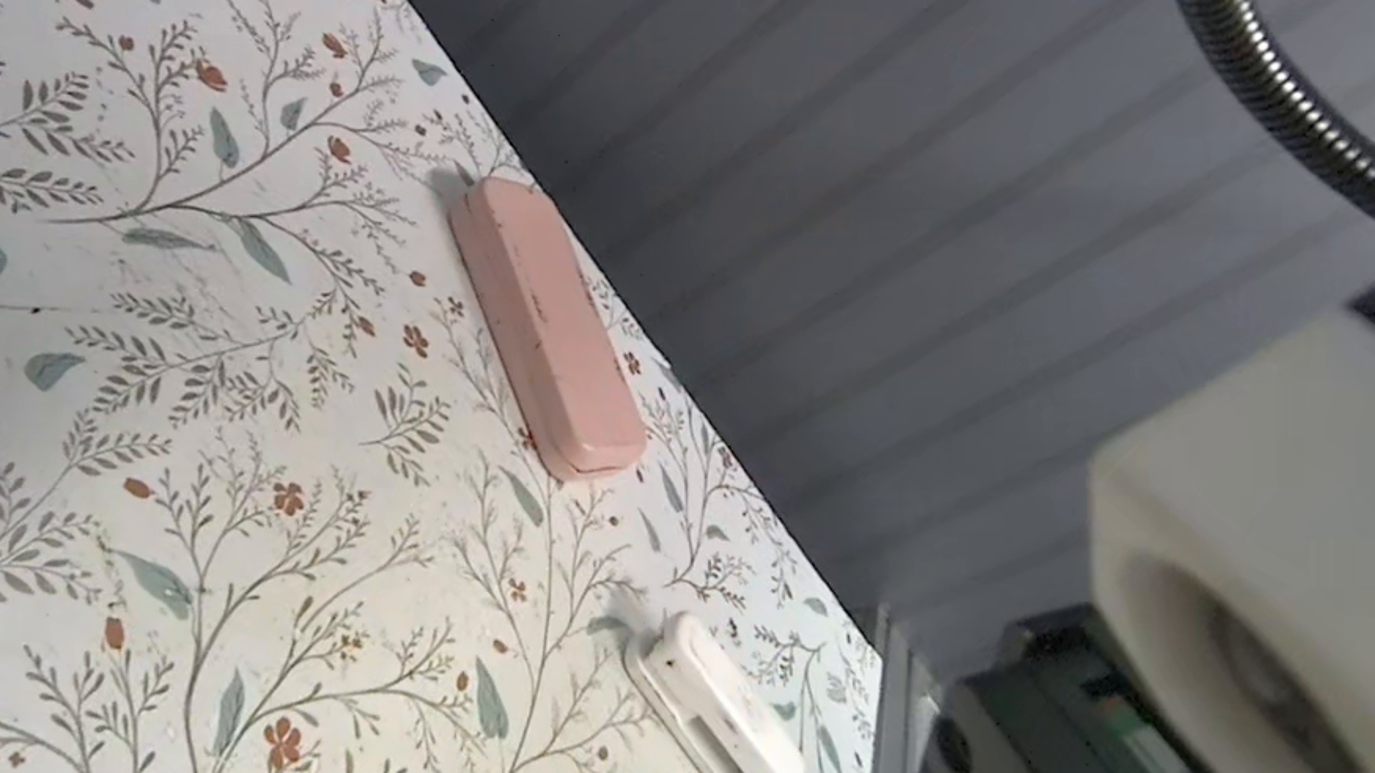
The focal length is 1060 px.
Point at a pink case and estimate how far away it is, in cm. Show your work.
Location: (513, 240)
Opposite edges: (491, 178), (603, 474)
Size in the image = sqrt((603 - 491)^2 + (474 - 178)^2) = 316 px
True size: about 16.4 cm
Depth = focal length * true size / size in the image = 1060 * 16.4 / 316 = 55.0 cm
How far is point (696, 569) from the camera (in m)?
0.617
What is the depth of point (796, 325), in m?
0.737
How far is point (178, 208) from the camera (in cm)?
43.8
